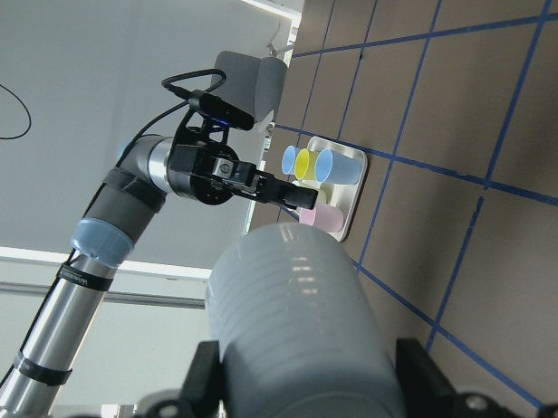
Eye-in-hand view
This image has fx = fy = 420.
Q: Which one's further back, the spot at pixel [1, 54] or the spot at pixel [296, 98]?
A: The spot at pixel [1, 54].
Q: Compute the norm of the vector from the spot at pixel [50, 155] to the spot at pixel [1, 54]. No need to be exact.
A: 0.5 m.
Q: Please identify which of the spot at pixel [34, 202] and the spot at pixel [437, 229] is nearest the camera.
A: The spot at pixel [437, 229].
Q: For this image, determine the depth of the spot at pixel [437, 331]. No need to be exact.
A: 0.7 m.
